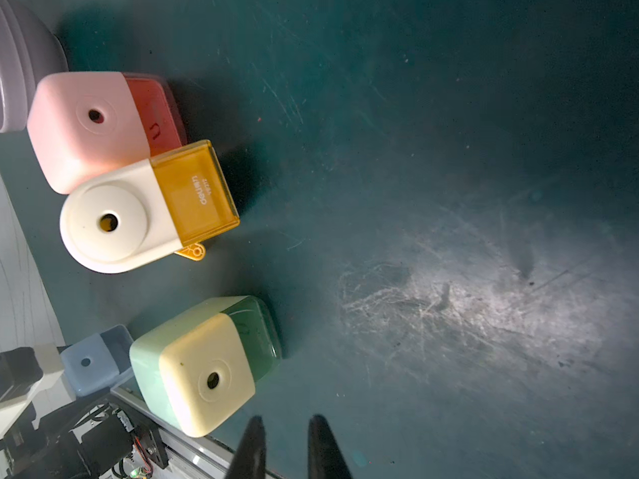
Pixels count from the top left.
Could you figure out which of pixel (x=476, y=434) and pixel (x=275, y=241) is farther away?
pixel (x=275, y=241)
